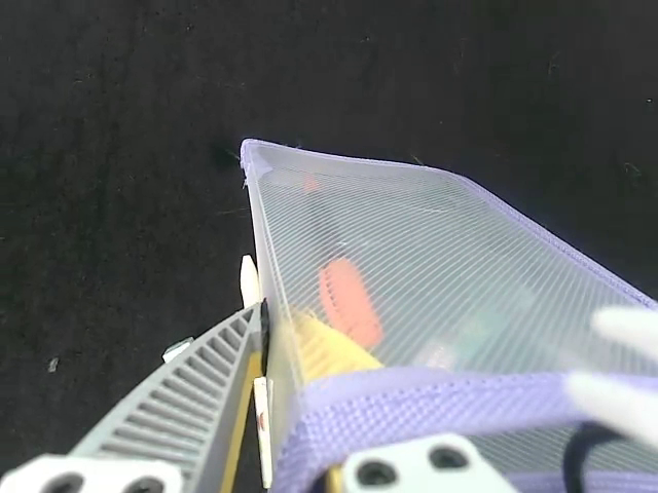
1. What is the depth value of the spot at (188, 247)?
About 11.5 inches.
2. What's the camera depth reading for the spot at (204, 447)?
About 3.3 inches.
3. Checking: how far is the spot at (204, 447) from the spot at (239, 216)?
About 8.7 inches.
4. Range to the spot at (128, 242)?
About 11.4 inches.
